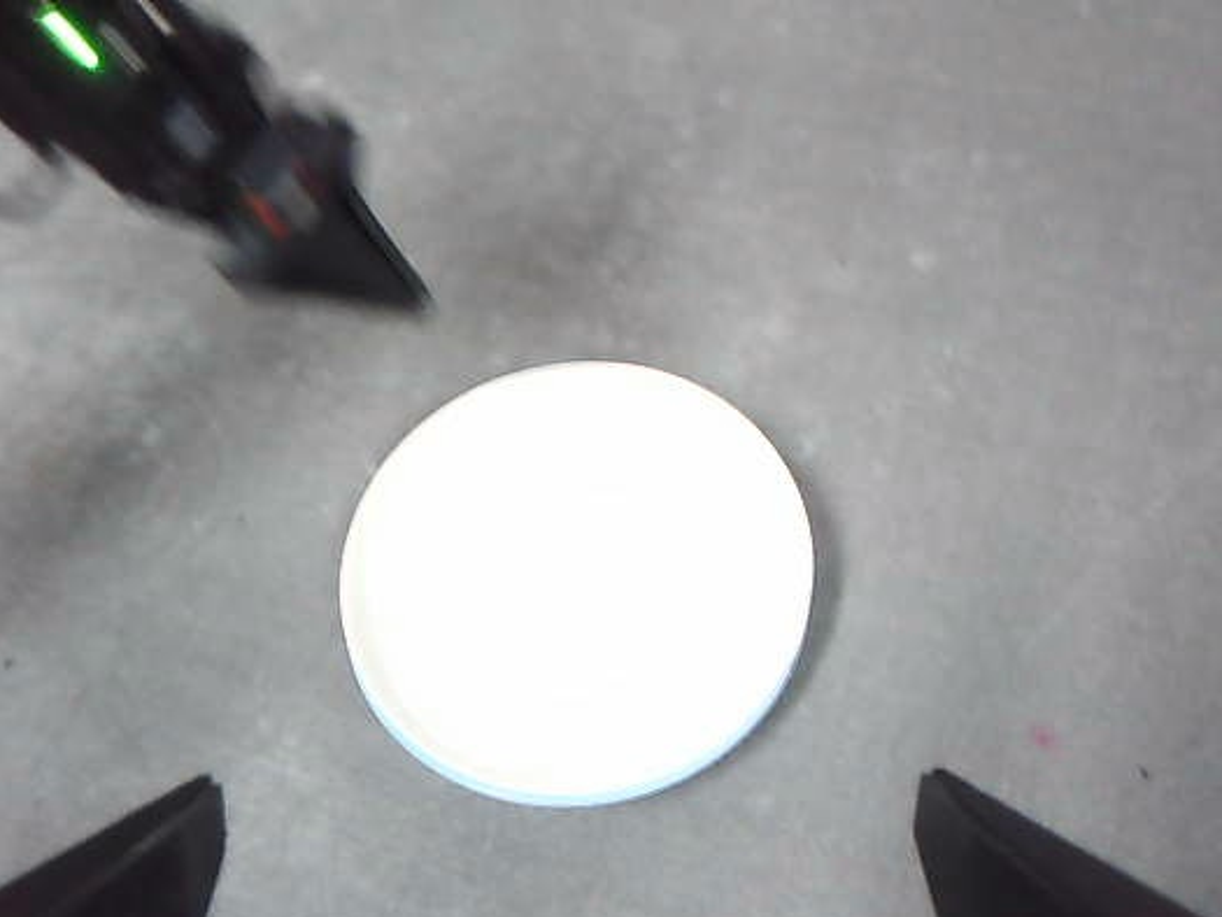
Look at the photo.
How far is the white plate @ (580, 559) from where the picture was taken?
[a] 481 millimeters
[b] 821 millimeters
a
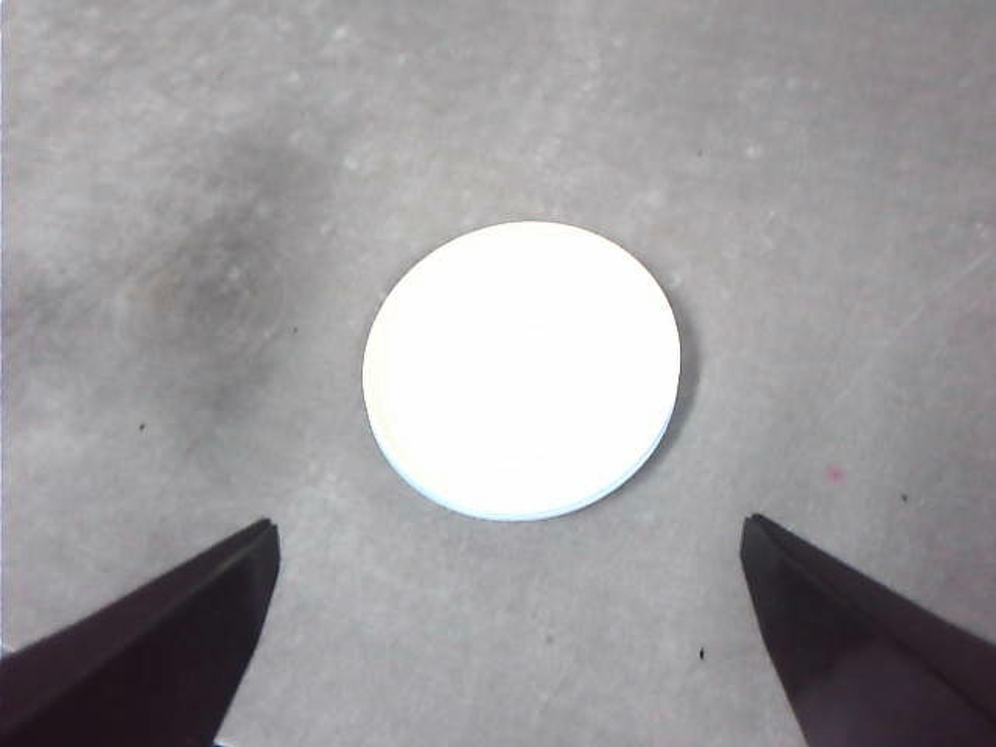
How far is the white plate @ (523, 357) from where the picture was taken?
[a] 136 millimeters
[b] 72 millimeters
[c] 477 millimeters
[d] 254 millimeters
c
